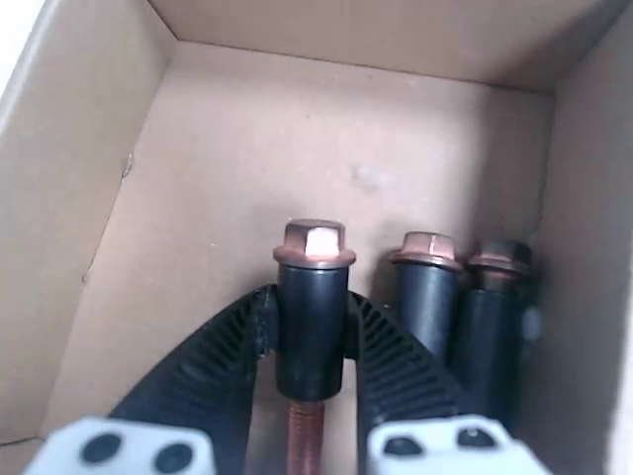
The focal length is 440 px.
**Depth to point (x=101, y=19), please. Give it in cm. A rough figure will do.**
Point (x=101, y=19) sits 14 cm from the camera.

**Depth to point (x=58, y=83), please. Give it in cm. A rough figure will do.**
Point (x=58, y=83) sits 13 cm from the camera.

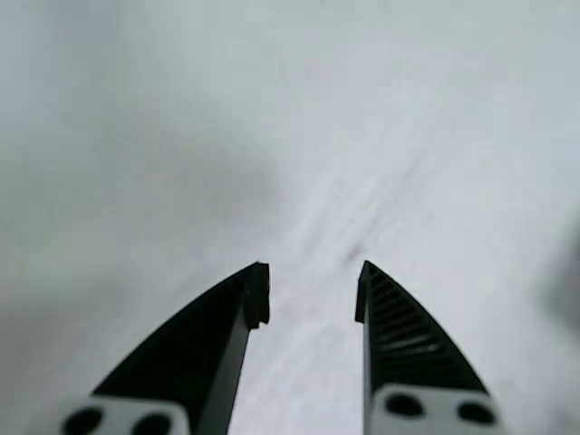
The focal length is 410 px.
**Depth to point (x=423, y=156), please. Give it in cm. A rough figure will do.**
Point (x=423, y=156) sits 21 cm from the camera.

**Depth to point (x=224, y=263), please. Give it in cm. A rough figure will do.**
Point (x=224, y=263) sits 18 cm from the camera.

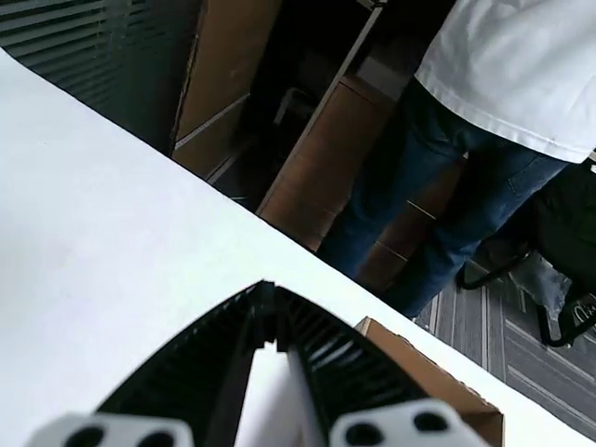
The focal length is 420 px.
**Depth to point (x=549, y=289), please. Give it in cm. A rough figure will do.**
Point (x=549, y=289) sits 210 cm from the camera.

**Depth to point (x=522, y=28), please. Give it in cm. A rough figure will do.**
Point (x=522, y=28) sits 72 cm from the camera.

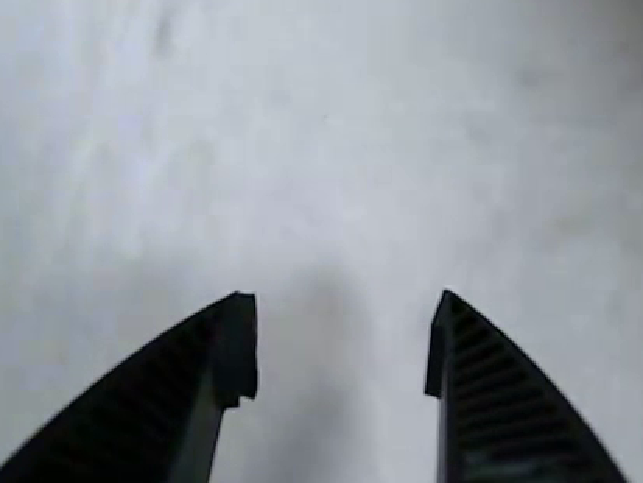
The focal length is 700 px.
**Depth to point (x=512, y=370), please. Give it in cm. A rough figure will do.**
Point (x=512, y=370) sits 11 cm from the camera.

**Depth to point (x=316, y=285), please. Give it in cm. A rough figure will do.**
Point (x=316, y=285) sits 16 cm from the camera.

